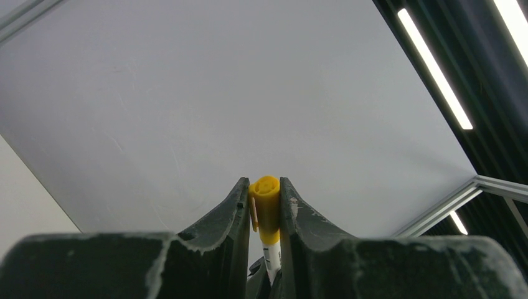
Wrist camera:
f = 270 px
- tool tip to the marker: 22 millimetres
